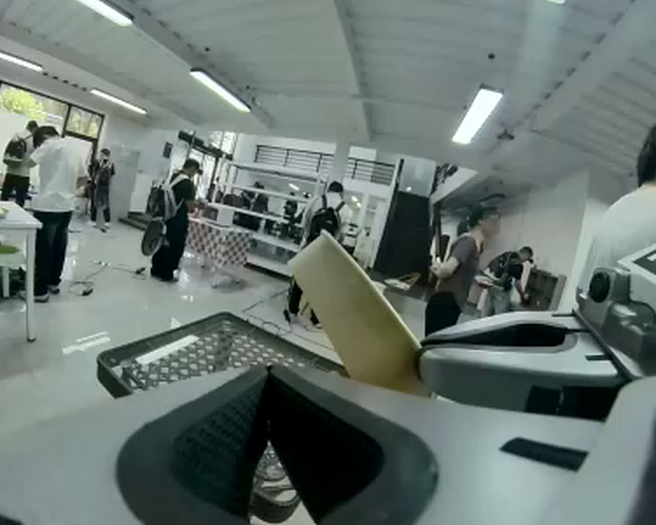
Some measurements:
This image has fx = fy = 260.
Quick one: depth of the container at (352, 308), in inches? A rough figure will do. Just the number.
7

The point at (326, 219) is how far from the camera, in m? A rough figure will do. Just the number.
2.54

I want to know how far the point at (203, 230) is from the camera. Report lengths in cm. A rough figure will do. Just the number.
311

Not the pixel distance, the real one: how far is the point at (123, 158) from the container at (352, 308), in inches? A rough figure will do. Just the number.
238

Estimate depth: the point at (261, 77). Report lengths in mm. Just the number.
2951

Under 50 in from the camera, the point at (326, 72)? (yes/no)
no

